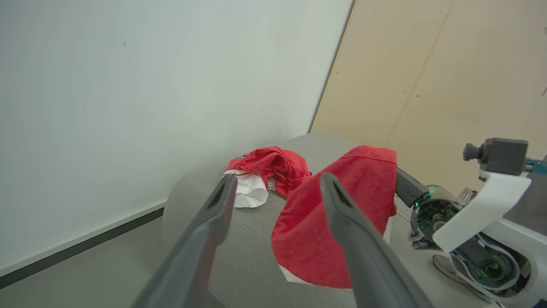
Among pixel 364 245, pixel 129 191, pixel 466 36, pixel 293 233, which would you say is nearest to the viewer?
pixel 364 245

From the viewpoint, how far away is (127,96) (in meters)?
0.54

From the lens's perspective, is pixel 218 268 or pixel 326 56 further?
pixel 326 56

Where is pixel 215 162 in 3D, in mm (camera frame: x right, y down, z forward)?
(-269, -5, 956)

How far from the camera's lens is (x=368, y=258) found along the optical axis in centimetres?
6.4

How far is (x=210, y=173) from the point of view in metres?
0.56

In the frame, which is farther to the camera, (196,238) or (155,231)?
(155,231)

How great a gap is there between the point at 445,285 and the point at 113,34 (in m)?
1.44

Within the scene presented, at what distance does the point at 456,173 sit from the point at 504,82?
0.57 meters

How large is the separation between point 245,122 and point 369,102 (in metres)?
0.93

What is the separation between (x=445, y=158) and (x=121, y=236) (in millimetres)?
1762

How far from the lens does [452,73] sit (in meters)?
1.18

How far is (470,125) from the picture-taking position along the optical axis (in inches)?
47.61

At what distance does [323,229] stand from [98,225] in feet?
2.32

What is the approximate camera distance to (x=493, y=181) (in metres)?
0.17

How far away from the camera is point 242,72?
2.814 ft

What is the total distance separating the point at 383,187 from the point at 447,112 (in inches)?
55.99

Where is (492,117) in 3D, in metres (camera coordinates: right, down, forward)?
(1.261, -0.266, 1.147)

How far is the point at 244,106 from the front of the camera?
38.01 inches

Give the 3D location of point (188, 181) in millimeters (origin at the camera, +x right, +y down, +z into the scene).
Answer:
(-222, 47, 535)

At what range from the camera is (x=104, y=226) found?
0.62 m

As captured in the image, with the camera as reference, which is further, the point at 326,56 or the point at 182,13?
the point at 326,56

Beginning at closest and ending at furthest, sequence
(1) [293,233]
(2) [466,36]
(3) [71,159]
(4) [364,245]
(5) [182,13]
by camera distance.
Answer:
(4) [364,245]
(1) [293,233]
(3) [71,159]
(5) [182,13]
(2) [466,36]
